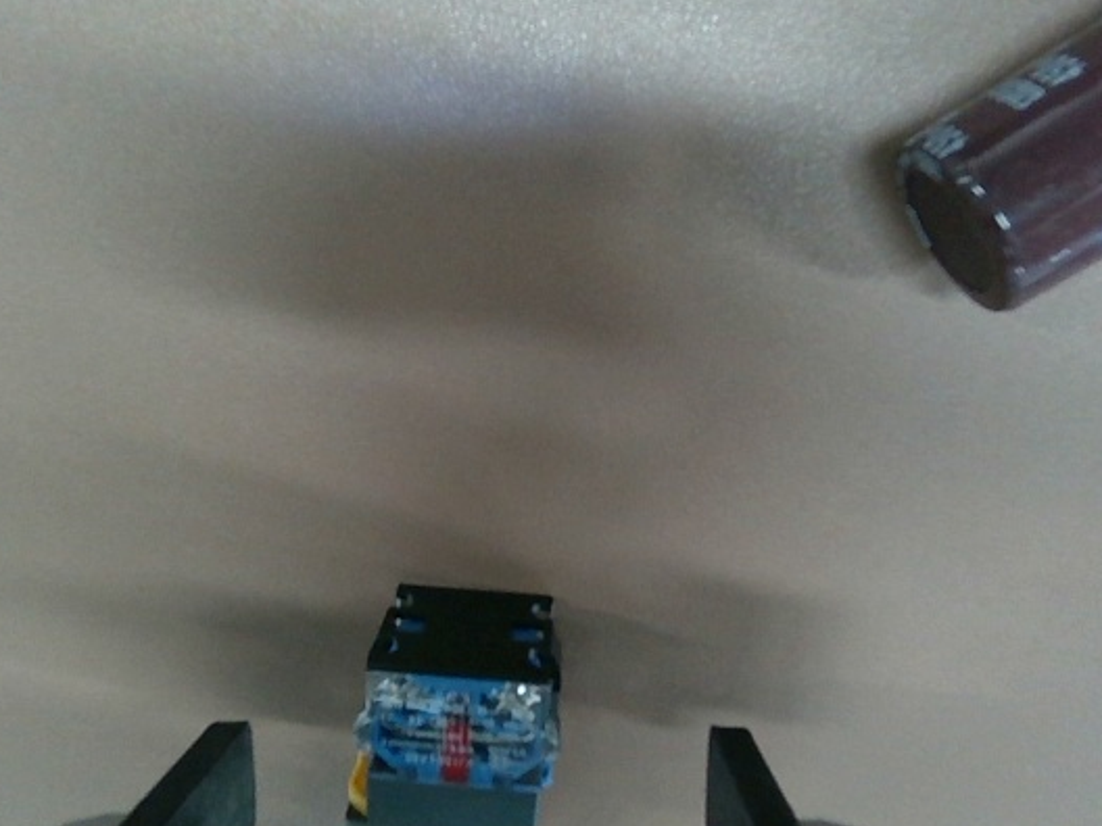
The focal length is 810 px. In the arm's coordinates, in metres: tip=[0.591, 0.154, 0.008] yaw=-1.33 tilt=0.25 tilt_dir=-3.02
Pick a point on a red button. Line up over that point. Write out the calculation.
Red button: pixel (458, 751)
Going straight down, the gripper lands at: (488, 747)
Gap right in the picture ≈ -0.004 m
Gap up in the picture ≈ 0.012 m
Picture right, in the arm's axes = (cos(yaw), sin(yaw)) = (cos(-1.33), sin(-1.33)) = (0.238, -0.971)
Picture up, in the arm's axes = (-sin(yaw), cos(yaw)) = (0.971, 0.238)
Move = gap right × picture right + gap up × picture up = -0.004 × (0.238, -0.971) + 0.012 × (0.971, 0.238) = (0.011, 0.007) m
Target = tip + move = (0.591, 0.154) + (0.011, 0.007) = (0.602, 0.161) m
Length of the move = √(0.011² + 0.007²) = 0.013 m
Lined up to begin with (within 0.02 m)? 0.013 < 0.02, so yes
